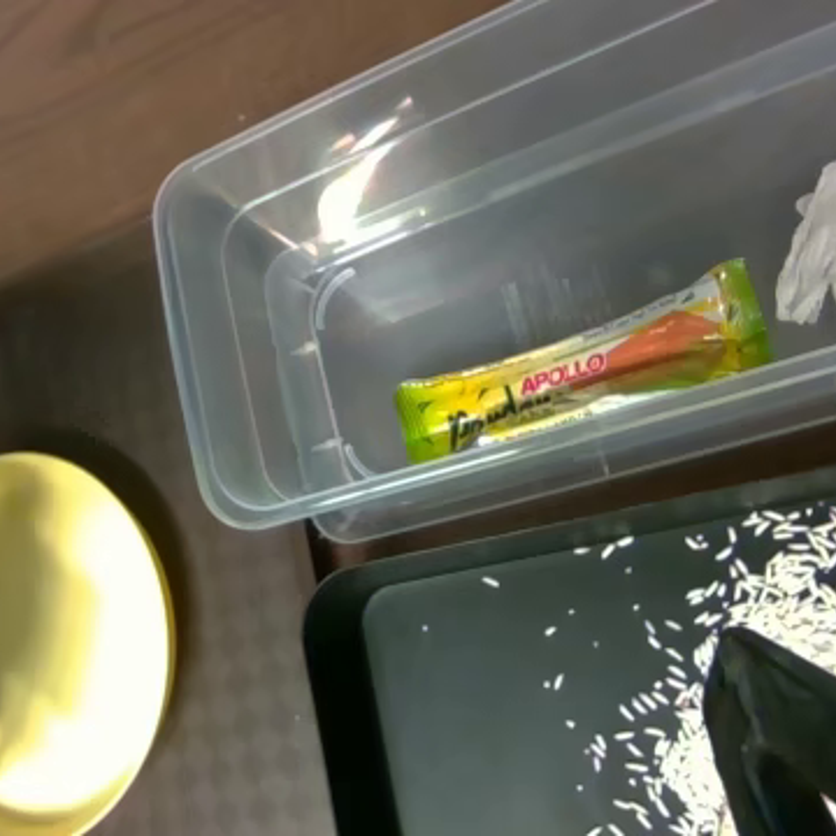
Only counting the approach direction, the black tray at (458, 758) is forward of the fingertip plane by 14 cm.
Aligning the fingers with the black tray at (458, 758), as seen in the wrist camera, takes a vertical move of 17 cm down.
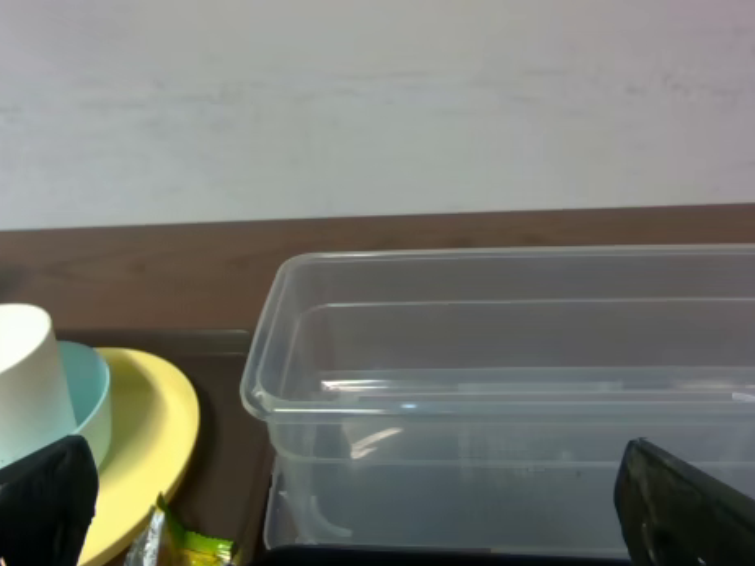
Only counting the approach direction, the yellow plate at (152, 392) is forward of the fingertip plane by 22 cm.
